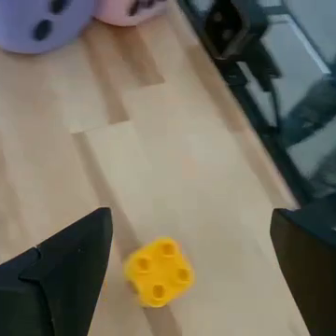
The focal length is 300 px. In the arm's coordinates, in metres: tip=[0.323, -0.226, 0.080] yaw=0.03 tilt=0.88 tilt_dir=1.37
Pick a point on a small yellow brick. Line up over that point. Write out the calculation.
Small yellow brick: at (159, 271)
Going straight down, the gripper lands at: (156, 261)
Offset right in the image: about 0.001 m
Offset up in the image: about -0.005 m
Image right, in the arm's axes = (cos(yaw), sin(yaw)) = (cos(0.03), sin(0.03)) = (1.000, 0.030)
Image up, in the arm's axes = (-sin(yaw), cos(yaw)) = (-0.030, 1.000)
Move = offset right * image right + offset up * image up = 0.001 * (1.000, 0.030) + (-0.005) * (-0.030, 1.000) = (0.001, -0.005) m
New position = tip + move = (0.323, -0.226) + (0.001, -0.005) = (0.324, -0.231) m
Length of the move = sqrt(0.001^2 + (-0.005)^2) = 0.005 m
Lined up to begin with (within 0.02 m)? 0.005 < 0.02, so yes
